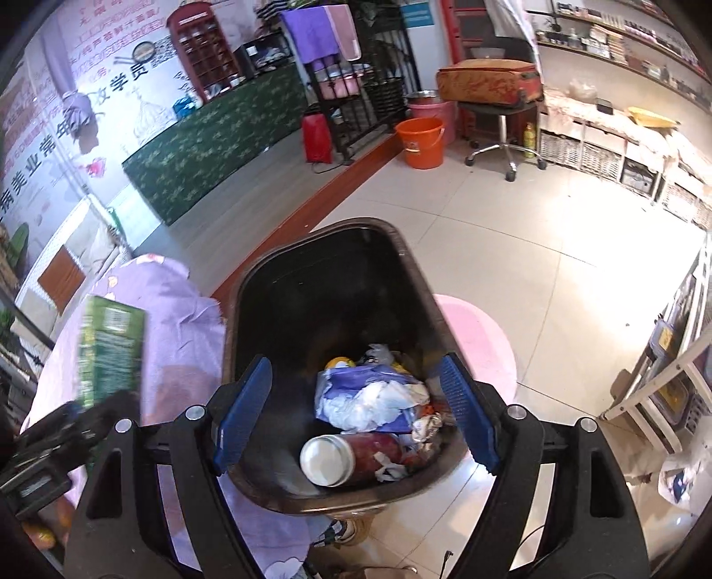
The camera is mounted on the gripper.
Straight-line distance, point (x=429, y=144) to point (x=543, y=248), in m?
=> 0.85 meters
How far does the camera sit from point (x=543, y=248), in m?
=> 0.89 meters
Estimate depth: point (x=200, y=234). Report lengths in m.
=> 1.52 meters
Next, the distance between point (x=200, y=234) and point (x=285, y=191). Report lengths in m.
=> 0.63 meters
Find the distance between point (x=285, y=191) and the camera. Report lengths in m.
=> 1.47 meters
